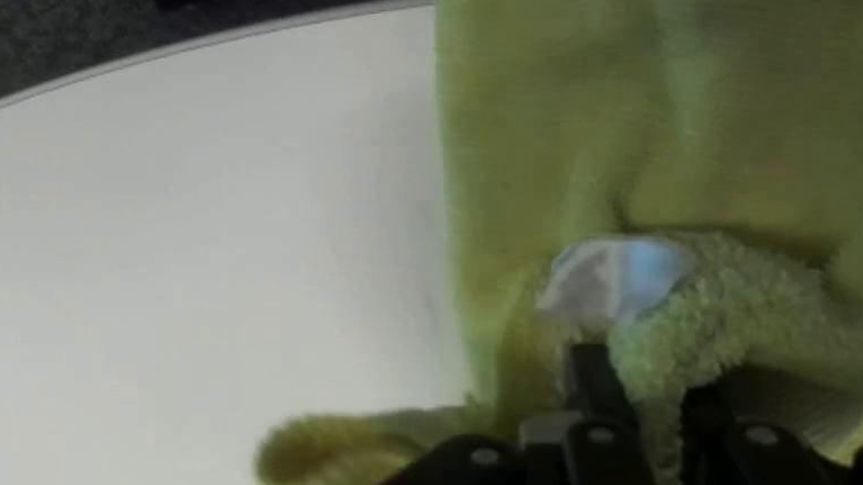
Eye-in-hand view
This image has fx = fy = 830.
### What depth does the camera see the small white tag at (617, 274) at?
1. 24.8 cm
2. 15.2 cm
2.

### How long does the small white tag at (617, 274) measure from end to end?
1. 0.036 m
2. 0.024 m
2.

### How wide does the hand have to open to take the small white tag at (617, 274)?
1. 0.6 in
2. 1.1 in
1.

